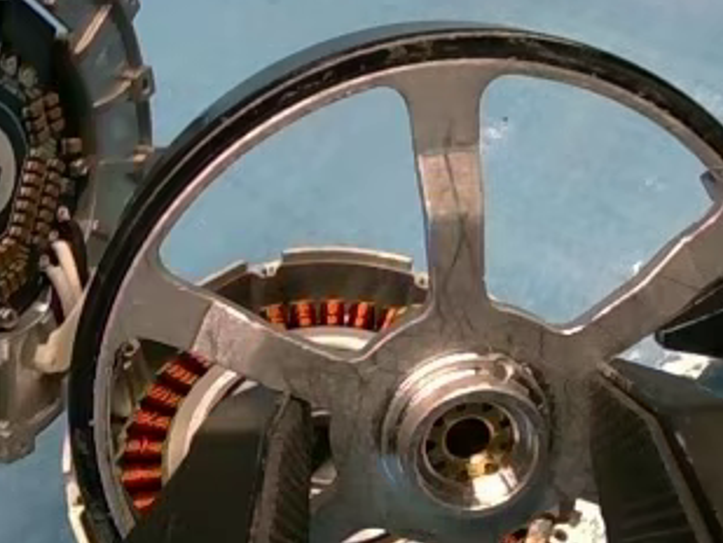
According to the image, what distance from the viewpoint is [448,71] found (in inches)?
3.59

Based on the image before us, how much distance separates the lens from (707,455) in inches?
2.94

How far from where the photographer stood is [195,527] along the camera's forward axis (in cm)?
7.2

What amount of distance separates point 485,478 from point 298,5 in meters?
0.27

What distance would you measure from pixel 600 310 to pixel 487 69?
2.9cm

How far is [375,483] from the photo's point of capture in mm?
101

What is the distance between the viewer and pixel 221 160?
0.09 metres

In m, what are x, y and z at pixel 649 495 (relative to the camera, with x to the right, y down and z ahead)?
(0.025, 0.019, 0.079)

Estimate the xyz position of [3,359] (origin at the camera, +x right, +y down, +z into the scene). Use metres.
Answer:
(-0.060, 0.015, 0.153)

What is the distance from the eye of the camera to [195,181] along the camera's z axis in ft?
0.31

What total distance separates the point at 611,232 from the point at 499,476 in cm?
18.1

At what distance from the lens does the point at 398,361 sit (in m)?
0.10

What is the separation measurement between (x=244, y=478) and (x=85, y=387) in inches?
1.16

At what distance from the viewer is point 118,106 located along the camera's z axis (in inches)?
6.52

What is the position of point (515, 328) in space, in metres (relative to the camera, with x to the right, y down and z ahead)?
(0.016, 0.006, 0.097)

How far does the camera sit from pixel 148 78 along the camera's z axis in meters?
0.17
